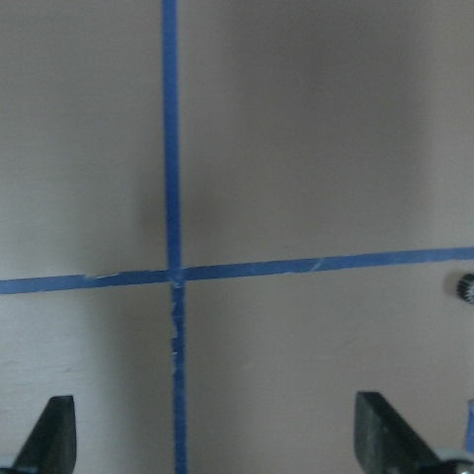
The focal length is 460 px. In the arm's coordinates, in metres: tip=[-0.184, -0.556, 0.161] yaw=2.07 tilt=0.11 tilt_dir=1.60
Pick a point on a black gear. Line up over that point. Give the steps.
Black gear: at (473, 285)
Where the gripper would land: (171, 284)
Offset right in the picture ≈ 0.228 m
Offset up in the picture ≈ -0.009 m
Picture right, in the arm's axes = (cos(yaw), sin(yaw)) = (cos(2.07), sin(2.07)) = (-0.479, 0.878)
Picture up, in the arm's axes = (-sin(yaw), cos(yaw)) = (-0.878, -0.479)
Move = offset right · picture right + offset up · picture up = 0.228 · (-0.479, 0.878) + (-0.009) · (-0.878, -0.479) = (-0.101, 0.204) m
New position = tip + move = (-0.184, -0.556) + (-0.101, 0.204) = (-0.285, -0.352) m
Length of the move = √((-0.101)² + 0.204²) = 0.228 m
Lined up already (within 0.02 m)? 0.228 ≥ 0.02, so no
